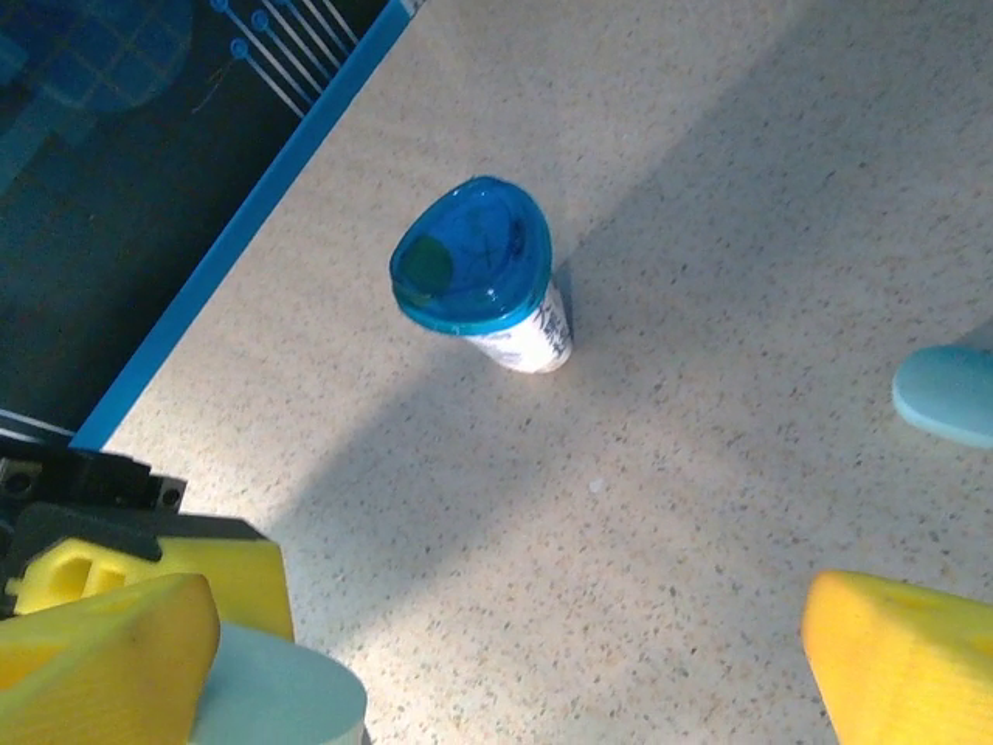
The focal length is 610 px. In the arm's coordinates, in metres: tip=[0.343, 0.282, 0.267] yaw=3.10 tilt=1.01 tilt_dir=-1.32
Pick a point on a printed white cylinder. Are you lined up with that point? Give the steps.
Printed white cylinder: at (536, 345)
Spot straight below the gripper: (718, 669)
Gap right in the picture ≈ -0.071 m
Gap up in the picture ≈ 0.176 m
Picture right, in the arm's axes = (cos(yaw), sin(yaw)) = (cos(3.10), sin(3.10)) = (-0.999, 0.042)
Picture up, in the arm's axes = (-sin(yaw), cos(yaw)) = (-0.042, -0.999)
Move = gap right × picture right + gap up × picture up = -0.071 × (-0.999, 0.042) + 0.176 × (-0.042, -0.999) = (0.064, -0.179) m
New position = tip + move = (0.343, 0.282) + (0.064, -0.179) = (0.407, 0.103) m
Distance to move = √(0.064² + (-0.179)²) = 0.190 m
Lined up (within 0.02 m)? 0.190 ≥ 0.02, so no
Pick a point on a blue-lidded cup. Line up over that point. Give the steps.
Blue-lidded cup: at (470, 267)
Spot straight below the gripper: (718, 669)
Gap right in the picture ≈ -0.088 m
Gap up in the picture ≈ 0.202 m
Picture right, in the arm's axes = (cos(yaw), sin(yaw)) = (cos(3.10), sin(3.10)) = (-0.999, 0.042)
Picture up, in the arm's axes = (-sin(yaw), cos(yaw)) = (-0.042, -0.999)
Move = gap right × picture right + gap up × picture up = -0.088 × (-0.999, 0.042) + 0.202 × (-0.042, -0.999) = (0.079, -0.205) m
New position = tip + move = (0.343, 0.282) + (0.079, -0.205) = (0.422, 0.077) m
Distance to move = √(0.079² + (-0.205)²) = 0.220 m
Lined up before the move (within 0.02 m)? 0.220 ≥ 0.02, so no
